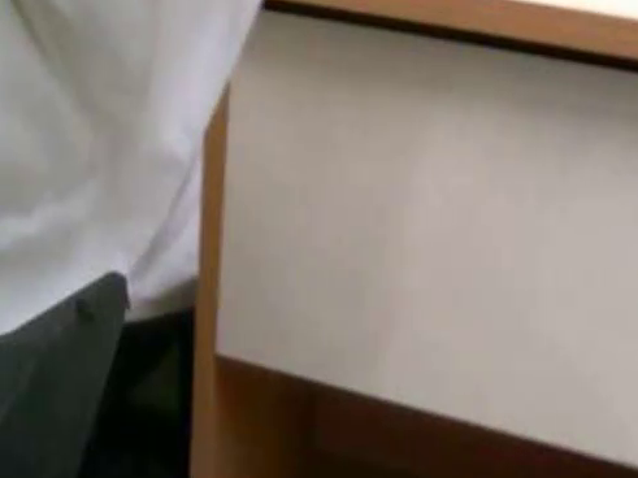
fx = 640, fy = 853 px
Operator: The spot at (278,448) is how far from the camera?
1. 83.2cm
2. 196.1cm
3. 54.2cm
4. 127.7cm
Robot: 3.
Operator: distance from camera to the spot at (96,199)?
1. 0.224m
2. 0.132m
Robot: 1.
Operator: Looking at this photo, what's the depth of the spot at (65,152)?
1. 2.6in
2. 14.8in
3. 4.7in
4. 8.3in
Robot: 4.
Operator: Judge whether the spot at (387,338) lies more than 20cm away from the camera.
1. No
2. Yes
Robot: 2.
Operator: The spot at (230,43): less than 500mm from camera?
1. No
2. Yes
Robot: 2.
